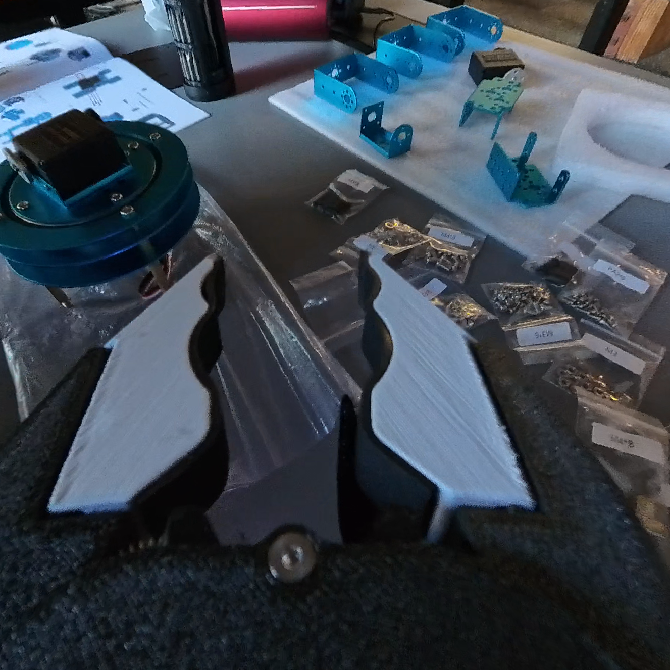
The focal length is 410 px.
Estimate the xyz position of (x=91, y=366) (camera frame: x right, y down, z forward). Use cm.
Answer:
(-5.2, 0.6, 8.3)

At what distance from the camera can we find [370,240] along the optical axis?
10.96 inches

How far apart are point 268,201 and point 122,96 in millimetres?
259

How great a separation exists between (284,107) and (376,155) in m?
0.125

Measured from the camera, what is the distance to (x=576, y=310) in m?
0.255

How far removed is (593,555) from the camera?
0.062 m

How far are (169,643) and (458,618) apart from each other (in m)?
0.032

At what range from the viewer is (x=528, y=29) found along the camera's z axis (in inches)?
89.04

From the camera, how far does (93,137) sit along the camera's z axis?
0.619 ft

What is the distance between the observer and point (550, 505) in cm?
6.7

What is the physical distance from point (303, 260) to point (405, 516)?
0.231 meters

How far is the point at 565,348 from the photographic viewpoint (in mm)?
240

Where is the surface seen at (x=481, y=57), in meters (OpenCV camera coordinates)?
(0.143, -0.277, 0.392)

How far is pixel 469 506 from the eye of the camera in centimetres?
6.7

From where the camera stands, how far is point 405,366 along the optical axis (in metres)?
0.089

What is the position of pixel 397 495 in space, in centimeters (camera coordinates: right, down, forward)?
(1.0, 2.7, 7.4)
